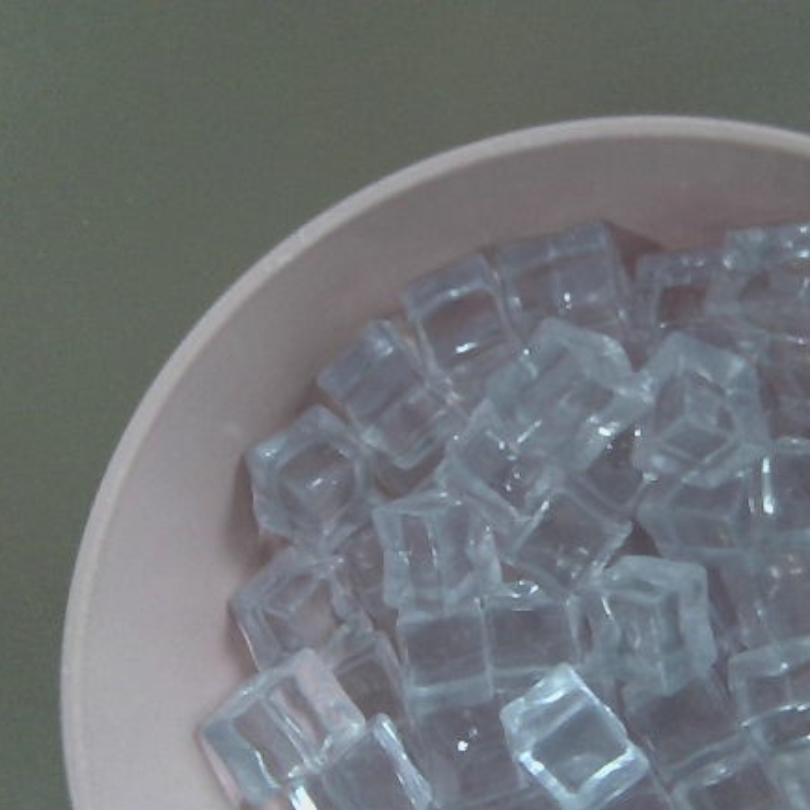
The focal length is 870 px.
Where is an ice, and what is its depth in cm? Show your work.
Position in the image: (293, 712)
Opposite edges: (216, 771), (338, 683)
Size in pixels = √((338 - 216)² + (771 - 683)²) = 150 px
Physical size ≈ 3.1 cm
Depth = focal length · physical size / size in pixels = 870 · 3.1 / 150 = 18.0 cm
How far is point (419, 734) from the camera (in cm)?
19.4
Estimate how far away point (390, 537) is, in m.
0.193
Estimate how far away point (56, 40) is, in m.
0.252
